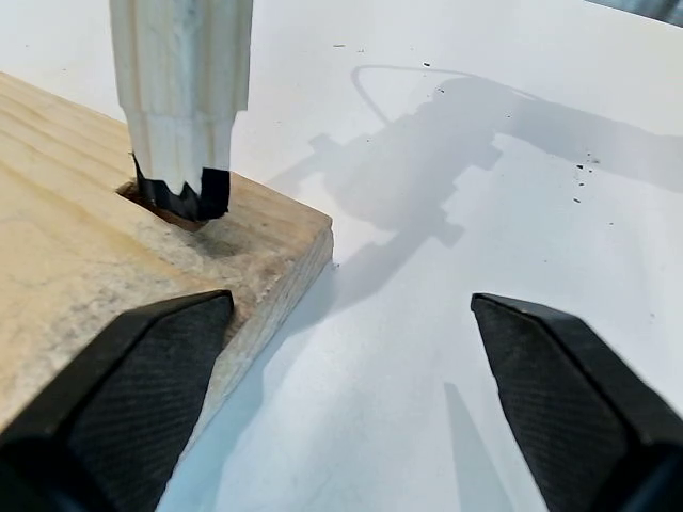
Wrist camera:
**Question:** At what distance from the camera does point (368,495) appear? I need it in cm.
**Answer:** around 9.5 centimetres

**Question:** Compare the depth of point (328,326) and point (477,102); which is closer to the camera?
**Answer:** point (328,326)

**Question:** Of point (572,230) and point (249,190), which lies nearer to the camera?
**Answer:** point (249,190)

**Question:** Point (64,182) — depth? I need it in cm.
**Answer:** around 11.2 centimetres

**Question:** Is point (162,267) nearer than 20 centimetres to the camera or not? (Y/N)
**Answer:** Y

